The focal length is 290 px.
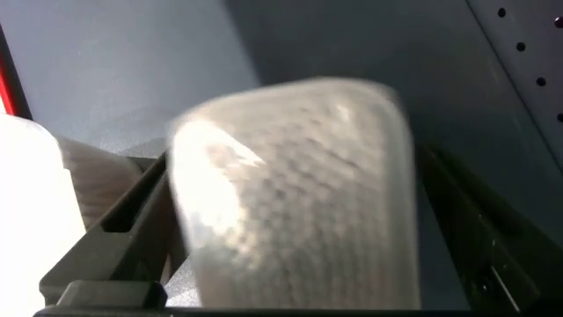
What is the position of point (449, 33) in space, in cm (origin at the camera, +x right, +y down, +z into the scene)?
(11.4, -8.5, 19.7)

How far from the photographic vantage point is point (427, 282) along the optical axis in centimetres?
16.5

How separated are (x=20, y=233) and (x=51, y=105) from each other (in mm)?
124

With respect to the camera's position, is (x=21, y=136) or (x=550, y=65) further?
(x=550, y=65)

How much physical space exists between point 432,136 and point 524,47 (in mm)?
77

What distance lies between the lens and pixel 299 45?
0.194 metres

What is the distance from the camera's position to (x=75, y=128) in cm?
17.6

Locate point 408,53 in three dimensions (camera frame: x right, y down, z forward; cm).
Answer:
(8.5, -7.0, 19.5)

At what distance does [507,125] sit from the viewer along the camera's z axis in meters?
0.184

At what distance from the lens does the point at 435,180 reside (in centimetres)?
10.7

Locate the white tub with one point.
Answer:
(299, 194)

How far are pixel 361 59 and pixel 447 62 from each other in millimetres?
58

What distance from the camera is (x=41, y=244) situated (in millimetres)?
88

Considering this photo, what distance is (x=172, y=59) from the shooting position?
188mm

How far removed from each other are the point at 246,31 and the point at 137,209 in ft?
0.477

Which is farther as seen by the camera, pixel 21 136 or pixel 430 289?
pixel 430 289

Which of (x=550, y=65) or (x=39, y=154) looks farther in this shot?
(x=550, y=65)

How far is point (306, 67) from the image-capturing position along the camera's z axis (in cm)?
19.2
